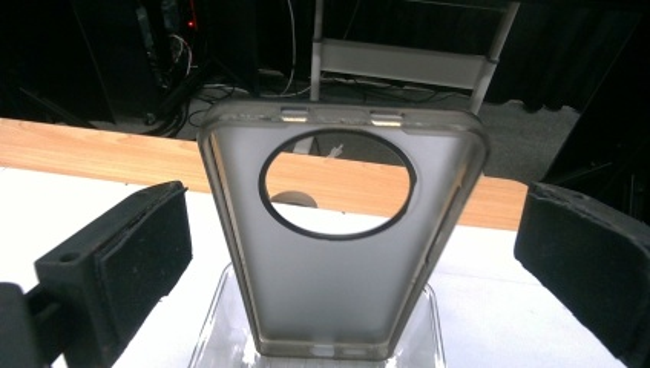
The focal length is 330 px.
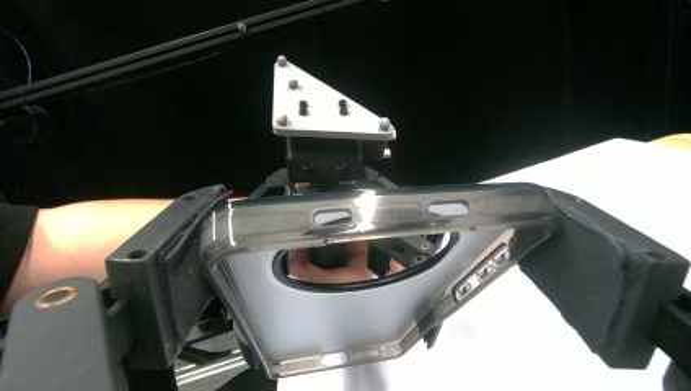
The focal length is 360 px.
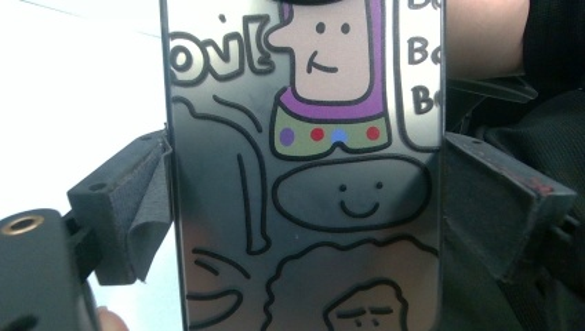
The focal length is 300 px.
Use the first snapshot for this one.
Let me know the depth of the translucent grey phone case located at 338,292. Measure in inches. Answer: 6.1
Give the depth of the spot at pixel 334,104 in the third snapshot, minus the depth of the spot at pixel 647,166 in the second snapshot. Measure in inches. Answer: -13.2
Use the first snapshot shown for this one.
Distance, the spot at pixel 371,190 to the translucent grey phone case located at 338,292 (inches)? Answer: 7.4
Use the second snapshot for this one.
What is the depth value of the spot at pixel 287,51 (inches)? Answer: 40.0
